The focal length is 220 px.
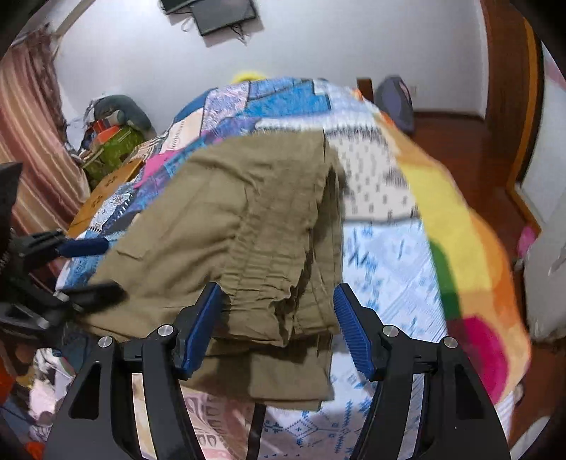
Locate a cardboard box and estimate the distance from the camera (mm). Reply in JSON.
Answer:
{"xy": [106, 191], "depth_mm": 696}

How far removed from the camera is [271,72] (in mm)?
1210

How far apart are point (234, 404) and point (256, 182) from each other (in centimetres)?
16.4

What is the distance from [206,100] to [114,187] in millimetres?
505

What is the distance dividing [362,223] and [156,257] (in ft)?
0.594

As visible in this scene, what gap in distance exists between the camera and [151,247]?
142mm

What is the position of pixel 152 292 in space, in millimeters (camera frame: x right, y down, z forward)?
(-82, 38, 124)

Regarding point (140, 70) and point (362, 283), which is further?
point (140, 70)

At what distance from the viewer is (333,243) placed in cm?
16.1

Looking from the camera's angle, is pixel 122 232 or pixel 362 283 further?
pixel 122 232

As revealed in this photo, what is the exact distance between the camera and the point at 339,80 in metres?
1.228

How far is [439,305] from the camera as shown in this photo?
12.7 centimetres

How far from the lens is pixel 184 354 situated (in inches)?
2.49

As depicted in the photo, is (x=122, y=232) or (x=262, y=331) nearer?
(x=262, y=331)

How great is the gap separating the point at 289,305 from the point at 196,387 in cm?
8.3

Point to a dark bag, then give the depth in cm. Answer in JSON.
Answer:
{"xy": [393, 103], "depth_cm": 109.7}

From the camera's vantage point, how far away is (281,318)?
4.53 inches

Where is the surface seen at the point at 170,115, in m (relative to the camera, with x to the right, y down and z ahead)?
(-0.856, -0.965, 1.427)

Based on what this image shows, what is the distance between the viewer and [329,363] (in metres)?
0.116
